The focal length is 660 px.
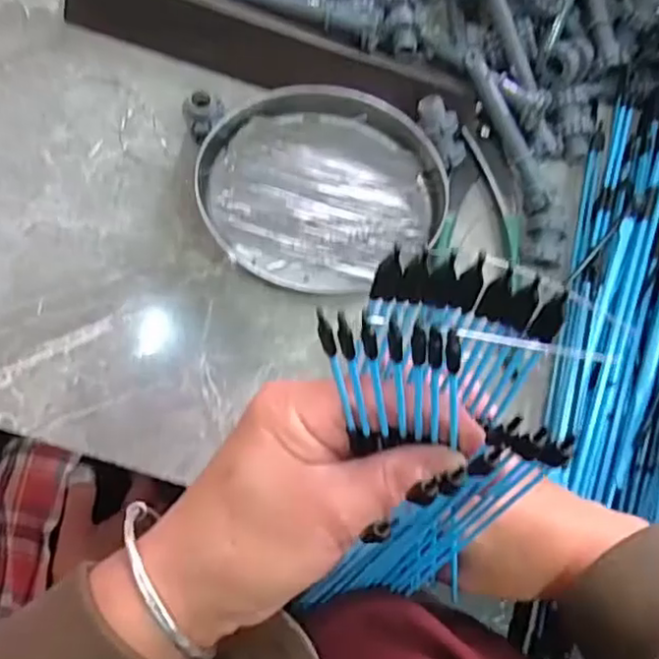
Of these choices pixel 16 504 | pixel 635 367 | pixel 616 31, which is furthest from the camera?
pixel 16 504

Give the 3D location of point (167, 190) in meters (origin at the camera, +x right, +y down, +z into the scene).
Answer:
(-0.094, -0.080, 0.381)

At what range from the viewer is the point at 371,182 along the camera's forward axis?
15.34 inches

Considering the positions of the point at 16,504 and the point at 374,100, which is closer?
the point at 374,100

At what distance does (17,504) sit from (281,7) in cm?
42.6

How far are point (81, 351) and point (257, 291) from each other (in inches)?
4.05

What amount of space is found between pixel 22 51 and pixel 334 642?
36.3 cm

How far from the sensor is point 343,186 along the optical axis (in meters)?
0.389

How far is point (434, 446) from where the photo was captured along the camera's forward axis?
0.220 metres

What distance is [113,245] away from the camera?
0.373 m

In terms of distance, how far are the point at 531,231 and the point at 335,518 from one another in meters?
0.245

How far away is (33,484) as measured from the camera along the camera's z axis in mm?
541

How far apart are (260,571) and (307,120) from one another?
0.893 feet

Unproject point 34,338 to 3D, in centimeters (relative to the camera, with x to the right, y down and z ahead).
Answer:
(-16.3, 0.5, 36.5)

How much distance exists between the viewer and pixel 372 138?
1.287 ft

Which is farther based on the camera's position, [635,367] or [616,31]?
[616,31]

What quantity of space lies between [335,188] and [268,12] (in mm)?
111

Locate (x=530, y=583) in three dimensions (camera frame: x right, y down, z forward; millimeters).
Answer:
(89, 113, 292)

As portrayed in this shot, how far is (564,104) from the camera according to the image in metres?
0.387

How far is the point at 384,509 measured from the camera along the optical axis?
0.215m

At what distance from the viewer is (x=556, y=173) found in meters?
0.400

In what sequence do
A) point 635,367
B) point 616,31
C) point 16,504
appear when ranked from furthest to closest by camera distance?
point 16,504, point 616,31, point 635,367
